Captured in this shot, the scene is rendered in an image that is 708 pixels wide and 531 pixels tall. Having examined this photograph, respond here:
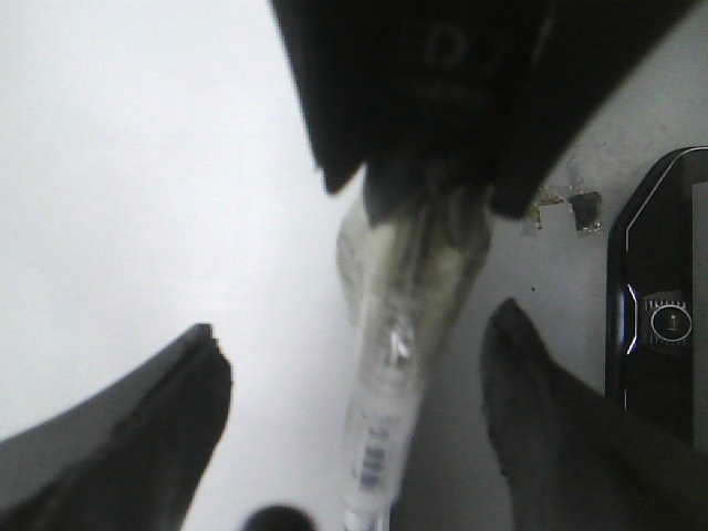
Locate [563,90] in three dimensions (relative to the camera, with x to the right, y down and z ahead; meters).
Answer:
(0.022, -0.016, 0.058)

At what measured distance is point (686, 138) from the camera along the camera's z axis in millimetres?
946

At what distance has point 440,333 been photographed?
3.82 inches

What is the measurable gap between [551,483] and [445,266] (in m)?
0.038

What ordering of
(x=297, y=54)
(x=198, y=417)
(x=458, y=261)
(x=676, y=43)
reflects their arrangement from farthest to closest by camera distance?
(x=676, y=43), (x=198, y=417), (x=458, y=261), (x=297, y=54)

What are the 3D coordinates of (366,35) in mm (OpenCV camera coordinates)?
(1, -23, 61)

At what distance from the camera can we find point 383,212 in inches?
3.19

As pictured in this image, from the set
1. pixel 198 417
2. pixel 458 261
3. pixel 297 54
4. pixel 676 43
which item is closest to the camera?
pixel 297 54

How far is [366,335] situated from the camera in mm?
94

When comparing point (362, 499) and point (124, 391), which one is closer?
point (124, 391)

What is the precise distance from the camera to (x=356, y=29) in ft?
0.200

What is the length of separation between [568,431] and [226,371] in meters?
0.072

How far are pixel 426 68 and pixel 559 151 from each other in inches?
0.77

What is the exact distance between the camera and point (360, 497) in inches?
4.81

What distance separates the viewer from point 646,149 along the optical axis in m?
0.965

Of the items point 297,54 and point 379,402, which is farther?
point 379,402

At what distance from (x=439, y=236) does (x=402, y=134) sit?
1.8cm

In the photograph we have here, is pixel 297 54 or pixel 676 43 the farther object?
pixel 676 43

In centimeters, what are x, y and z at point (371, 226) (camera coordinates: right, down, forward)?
(0.3, -0.2, 8.4)

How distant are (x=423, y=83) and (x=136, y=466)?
0.069 metres

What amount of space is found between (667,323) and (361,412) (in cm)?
80.3

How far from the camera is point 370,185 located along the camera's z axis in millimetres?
79

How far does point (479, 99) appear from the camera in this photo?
6.5 cm
